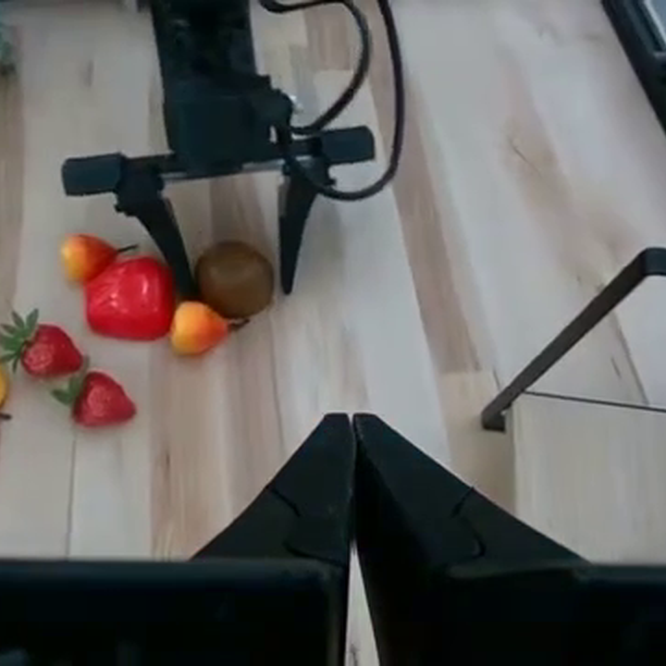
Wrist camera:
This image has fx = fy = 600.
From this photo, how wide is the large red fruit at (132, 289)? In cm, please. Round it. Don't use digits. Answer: Five centimetres
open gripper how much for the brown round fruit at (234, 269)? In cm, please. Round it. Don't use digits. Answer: Five centimetres
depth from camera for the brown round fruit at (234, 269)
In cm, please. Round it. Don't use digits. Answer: Thirty-seven centimetres
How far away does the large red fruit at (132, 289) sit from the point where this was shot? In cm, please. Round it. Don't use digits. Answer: Thirty-seven centimetres
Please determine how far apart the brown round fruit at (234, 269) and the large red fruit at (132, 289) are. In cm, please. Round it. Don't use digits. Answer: Six centimetres
